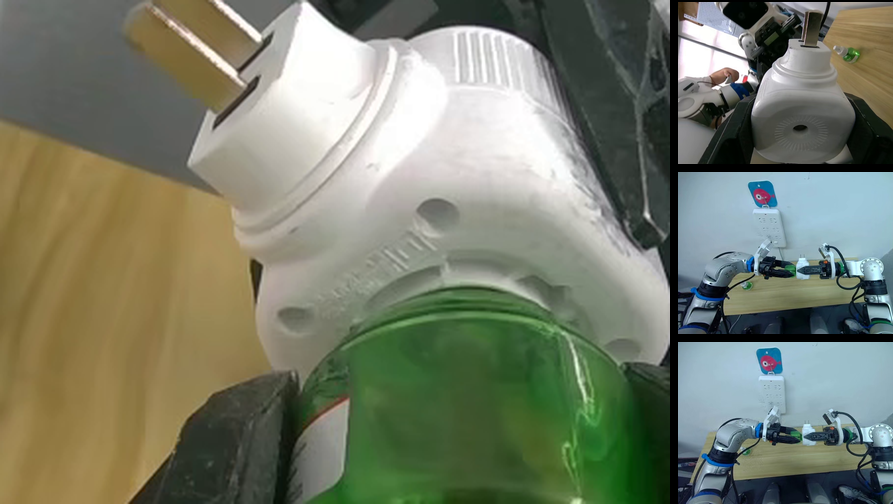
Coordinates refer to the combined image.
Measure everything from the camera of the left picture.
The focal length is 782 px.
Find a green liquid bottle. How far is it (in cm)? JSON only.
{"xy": [477, 490], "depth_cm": 6.9}
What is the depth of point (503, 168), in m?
0.095
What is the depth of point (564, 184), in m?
0.096
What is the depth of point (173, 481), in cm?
7.0
